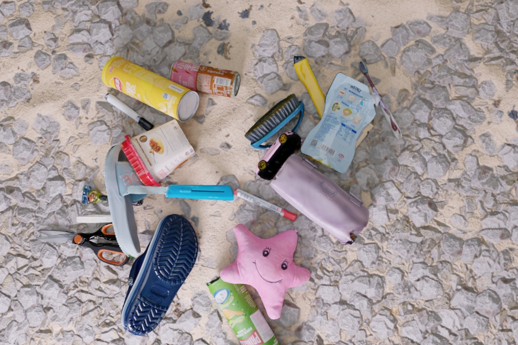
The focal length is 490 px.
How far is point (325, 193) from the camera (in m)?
0.934
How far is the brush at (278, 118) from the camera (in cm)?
104.9
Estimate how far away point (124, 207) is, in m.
0.994
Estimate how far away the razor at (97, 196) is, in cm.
109.0
